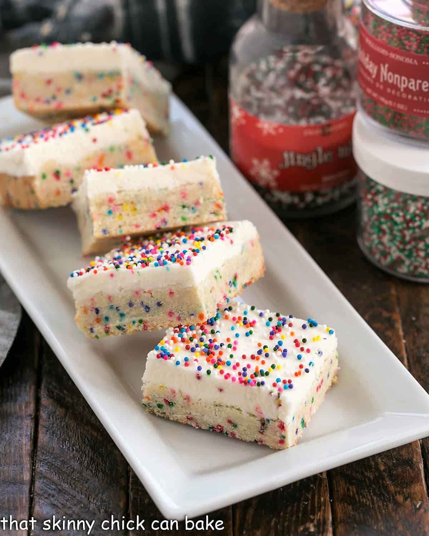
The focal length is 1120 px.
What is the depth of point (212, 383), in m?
0.372
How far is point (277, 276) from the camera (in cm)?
43.3
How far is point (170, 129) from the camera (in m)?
0.504
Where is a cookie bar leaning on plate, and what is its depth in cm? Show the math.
Position in the image: (166, 278)
Edges: (77, 308), (260, 247)
Size in pixels = √((260 − 77)² + (308 − 247)²) = 193 px
Physical size ≈ 6.9 cm
Distance = focal length × physical size / size in pixels = 1120 × 6.9 / 193 = 40.0 cm
